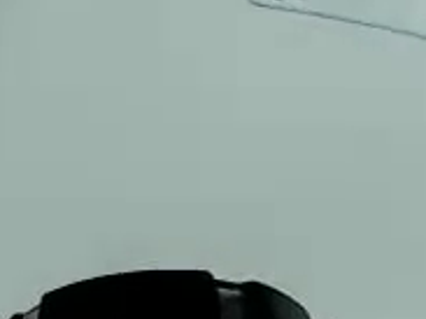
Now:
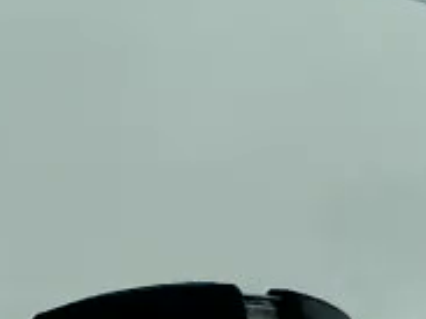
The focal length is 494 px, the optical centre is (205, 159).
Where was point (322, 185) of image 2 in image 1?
[339, 220]
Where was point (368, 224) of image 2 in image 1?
[384, 257]
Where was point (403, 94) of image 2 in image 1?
[422, 132]
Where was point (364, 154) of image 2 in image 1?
[381, 191]
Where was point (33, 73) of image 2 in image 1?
[63, 115]
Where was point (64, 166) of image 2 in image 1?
[90, 201]
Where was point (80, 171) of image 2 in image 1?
[105, 206]
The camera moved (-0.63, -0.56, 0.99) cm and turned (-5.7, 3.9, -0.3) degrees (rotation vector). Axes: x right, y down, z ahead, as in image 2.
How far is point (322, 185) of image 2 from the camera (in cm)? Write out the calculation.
In image 1: (339, 220)
Lens distortion: too large to triangulate
Depth by eye ≈ 23.4 cm
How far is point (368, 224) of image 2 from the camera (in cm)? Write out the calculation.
In image 1: (384, 257)
Lens distortion: too large to triangulate
Depth by eye ≈ 22.1 cm
